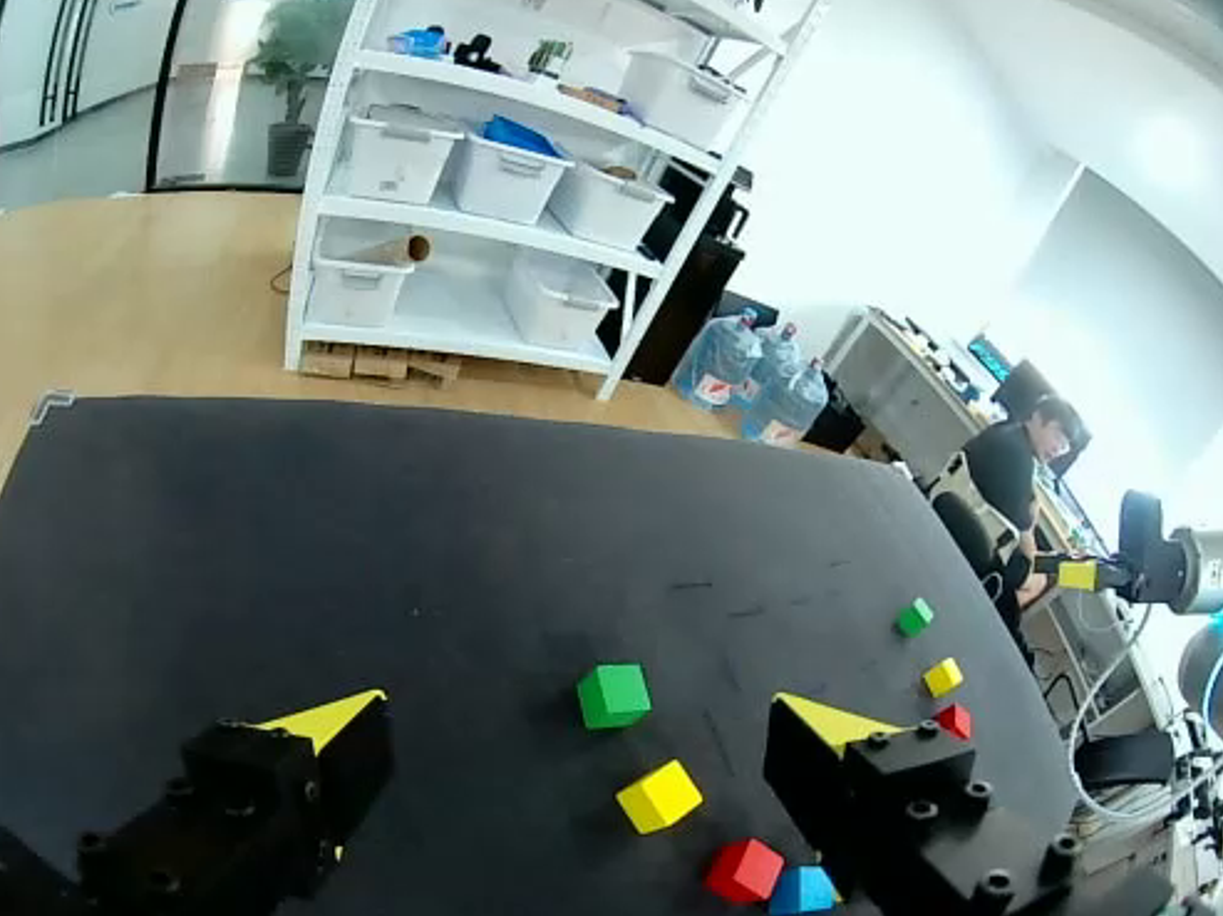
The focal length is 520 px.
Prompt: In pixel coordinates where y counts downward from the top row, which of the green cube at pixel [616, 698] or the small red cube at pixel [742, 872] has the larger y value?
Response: the small red cube

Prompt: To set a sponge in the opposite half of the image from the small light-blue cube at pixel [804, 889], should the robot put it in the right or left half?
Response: left

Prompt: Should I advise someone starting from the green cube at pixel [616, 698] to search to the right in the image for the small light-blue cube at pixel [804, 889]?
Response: yes

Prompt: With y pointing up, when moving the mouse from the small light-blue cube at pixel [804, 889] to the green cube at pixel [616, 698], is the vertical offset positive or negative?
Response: positive

